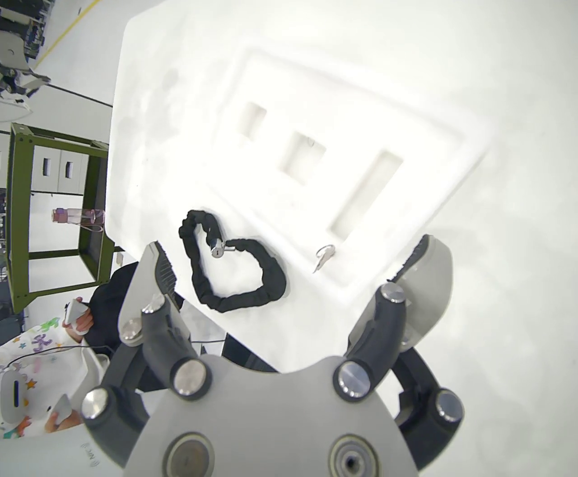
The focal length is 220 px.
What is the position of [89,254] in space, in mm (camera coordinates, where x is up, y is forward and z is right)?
(-124, 1189, -1094)

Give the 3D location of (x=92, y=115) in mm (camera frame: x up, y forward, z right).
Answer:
(865, 1502, -1394)

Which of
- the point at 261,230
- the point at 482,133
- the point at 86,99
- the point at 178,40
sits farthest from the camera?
the point at 86,99

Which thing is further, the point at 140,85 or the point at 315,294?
the point at 140,85

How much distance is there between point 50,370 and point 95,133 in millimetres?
1619

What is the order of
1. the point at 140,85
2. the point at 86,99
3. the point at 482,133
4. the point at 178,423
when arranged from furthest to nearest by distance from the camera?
the point at 86,99, the point at 140,85, the point at 482,133, the point at 178,423

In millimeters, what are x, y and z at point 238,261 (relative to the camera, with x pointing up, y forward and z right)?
(-48, 355, -72)

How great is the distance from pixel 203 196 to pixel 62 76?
16.496 ft

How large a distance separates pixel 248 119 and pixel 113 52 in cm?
300.2

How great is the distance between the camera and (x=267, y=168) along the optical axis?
293 mm

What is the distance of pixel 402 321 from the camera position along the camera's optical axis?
0.241 feet

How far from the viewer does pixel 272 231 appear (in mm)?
309

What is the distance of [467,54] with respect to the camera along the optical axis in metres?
0.174

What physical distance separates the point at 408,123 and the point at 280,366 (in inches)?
13.97

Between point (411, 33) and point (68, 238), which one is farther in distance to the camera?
point (68, 238)

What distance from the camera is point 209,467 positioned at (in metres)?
0.045

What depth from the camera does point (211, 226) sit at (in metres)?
0.356

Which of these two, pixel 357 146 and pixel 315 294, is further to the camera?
pixel 315 294

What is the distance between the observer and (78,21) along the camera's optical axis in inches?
107.11

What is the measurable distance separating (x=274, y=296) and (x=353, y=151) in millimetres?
204

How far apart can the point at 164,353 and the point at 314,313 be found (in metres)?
0.245

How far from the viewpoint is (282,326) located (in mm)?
317

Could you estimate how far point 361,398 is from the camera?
0.176 feet
